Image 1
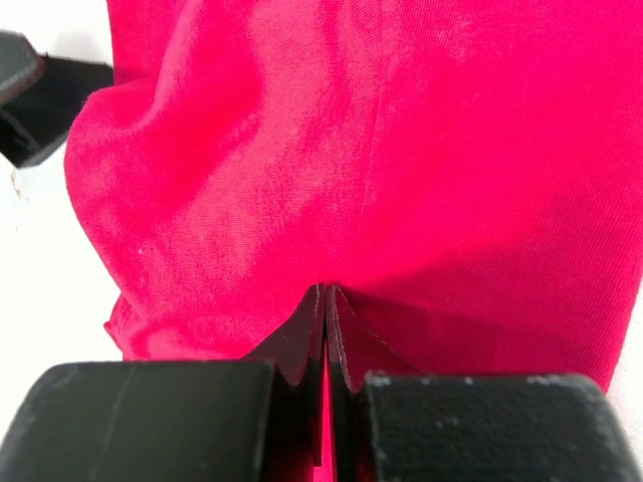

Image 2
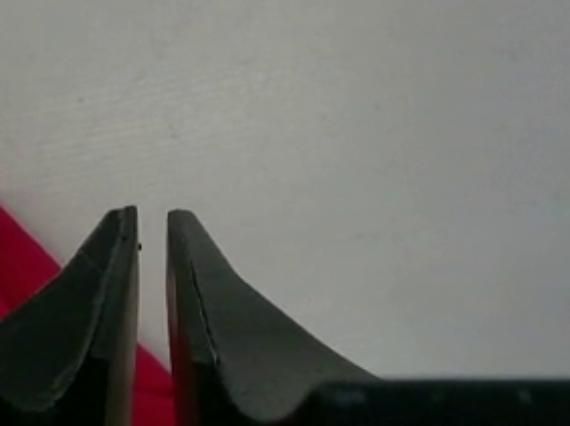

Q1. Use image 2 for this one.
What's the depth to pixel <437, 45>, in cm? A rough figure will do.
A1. 40 cm

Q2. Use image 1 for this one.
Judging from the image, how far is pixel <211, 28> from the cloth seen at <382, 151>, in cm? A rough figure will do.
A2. 9 cm

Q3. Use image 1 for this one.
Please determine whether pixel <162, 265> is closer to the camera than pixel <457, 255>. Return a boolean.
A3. false

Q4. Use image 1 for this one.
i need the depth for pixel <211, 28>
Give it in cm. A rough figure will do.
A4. 15 cm

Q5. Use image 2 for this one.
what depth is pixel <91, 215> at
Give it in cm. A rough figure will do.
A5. 37 cm

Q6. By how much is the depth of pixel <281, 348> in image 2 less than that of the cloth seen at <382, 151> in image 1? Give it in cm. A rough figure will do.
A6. 4 cm

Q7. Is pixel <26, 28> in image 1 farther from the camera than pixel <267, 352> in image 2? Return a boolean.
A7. true

